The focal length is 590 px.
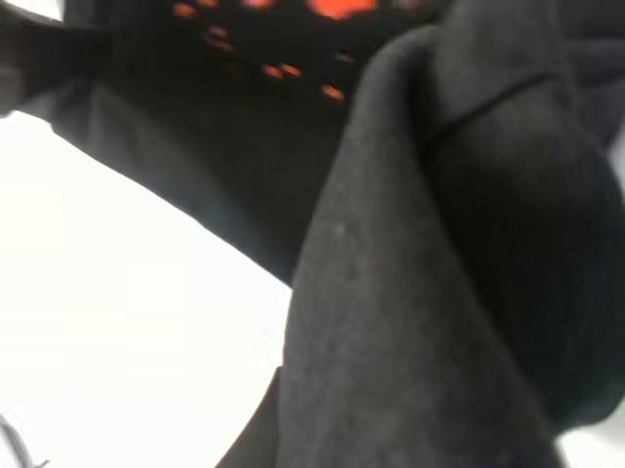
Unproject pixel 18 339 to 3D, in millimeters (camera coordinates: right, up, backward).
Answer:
(-234, -82, -477)

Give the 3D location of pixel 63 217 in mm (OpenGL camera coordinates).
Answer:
(-168, 14, -405)

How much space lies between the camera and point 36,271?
440 mm

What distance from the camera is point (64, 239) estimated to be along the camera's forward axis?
1.350 ft

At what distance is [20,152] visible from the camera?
41.1 centimetres

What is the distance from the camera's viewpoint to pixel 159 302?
1.226ft

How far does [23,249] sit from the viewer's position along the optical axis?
442 mm

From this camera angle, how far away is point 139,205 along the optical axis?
359mm

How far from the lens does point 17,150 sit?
0.41 m

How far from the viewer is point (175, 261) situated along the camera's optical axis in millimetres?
356

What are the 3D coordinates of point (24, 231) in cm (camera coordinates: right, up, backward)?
(-20.9, 0.5, -43.5)

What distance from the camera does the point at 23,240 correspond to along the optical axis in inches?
17.28
